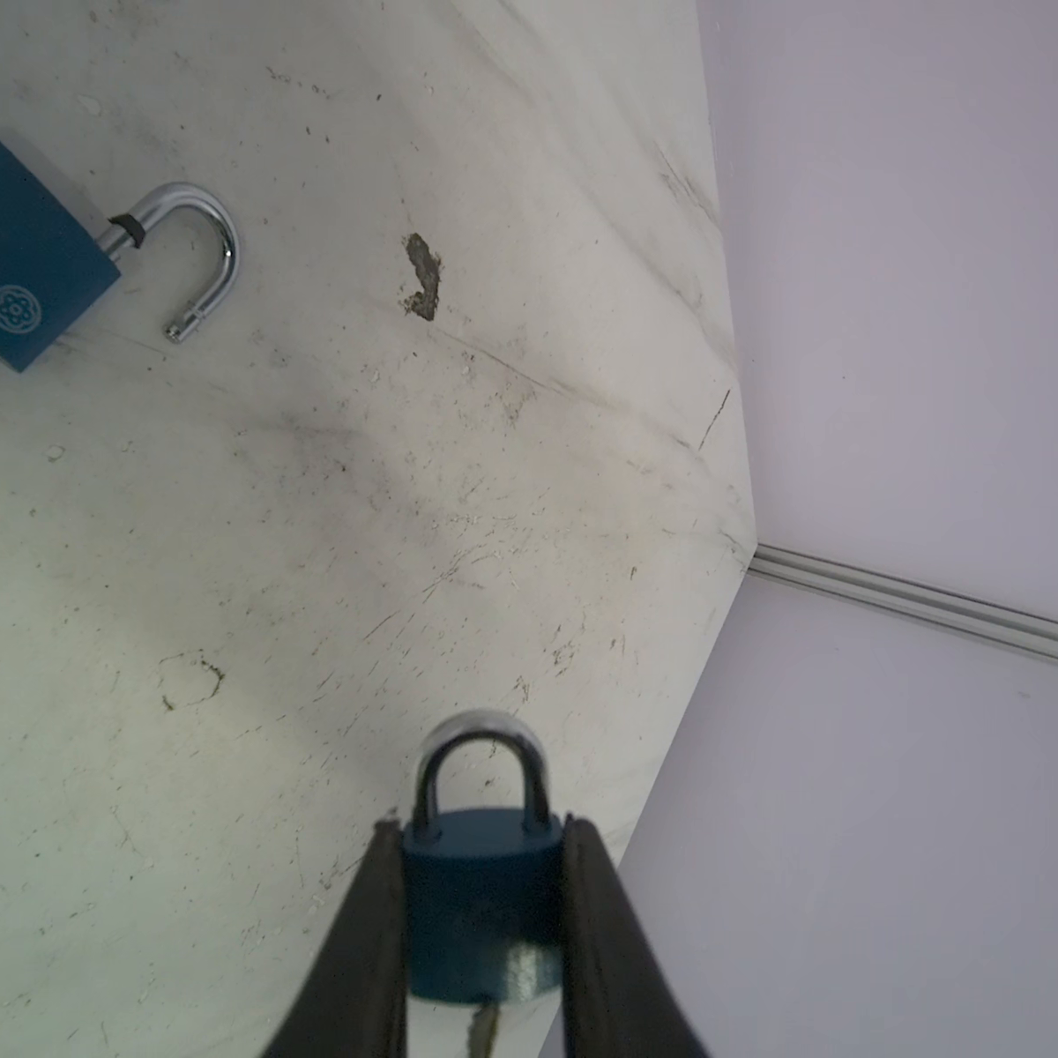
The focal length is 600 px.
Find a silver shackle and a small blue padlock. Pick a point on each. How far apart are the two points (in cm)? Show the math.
Silver shackle: pixel (177, 196), depth ≈ 16.8 cm
Small blue padlock: pixel (482, 857), depth ≈ 8.6 cm
Difference in the image plane ≈ 15.7 cm
Depth difference = 16.8 − 8.6 = 8.2 cm
Straight-line distance = √(difference in the image plane² + depth difference²) = √(15.7² + 8.2²) = 17.7 cm
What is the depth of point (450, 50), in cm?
23.3
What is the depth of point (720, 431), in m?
0.558
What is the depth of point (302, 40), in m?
0.189
